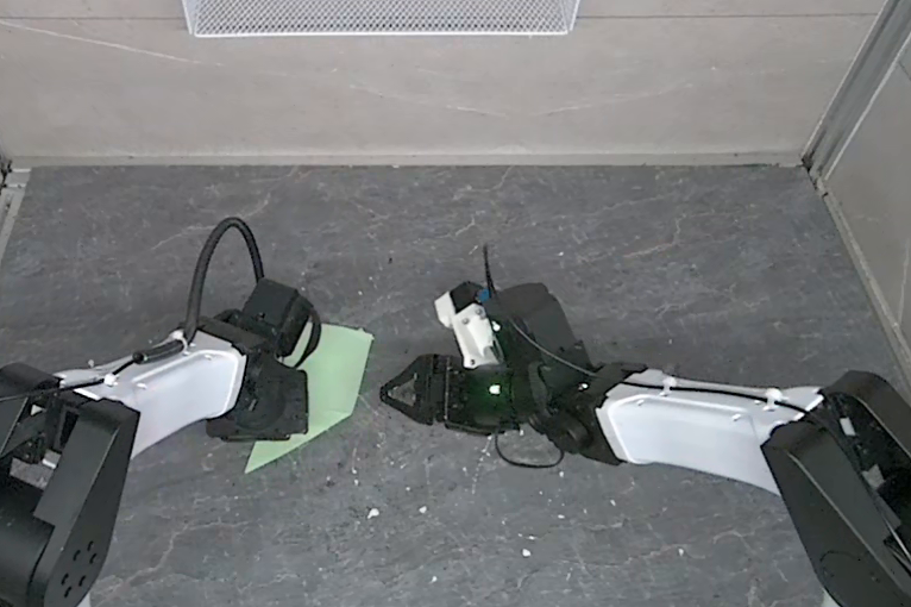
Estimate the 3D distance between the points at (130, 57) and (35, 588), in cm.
79.7
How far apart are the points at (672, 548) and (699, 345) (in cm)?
26.7
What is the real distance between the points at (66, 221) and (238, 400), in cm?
57.1
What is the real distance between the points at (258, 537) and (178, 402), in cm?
33.5
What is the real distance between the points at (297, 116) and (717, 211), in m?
0.594
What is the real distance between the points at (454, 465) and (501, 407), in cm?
16.6
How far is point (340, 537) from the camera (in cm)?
89.1
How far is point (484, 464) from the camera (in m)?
0.942
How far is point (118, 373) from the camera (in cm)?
56.4
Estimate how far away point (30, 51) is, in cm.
112.8
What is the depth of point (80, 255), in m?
1.130
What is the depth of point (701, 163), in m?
1.256
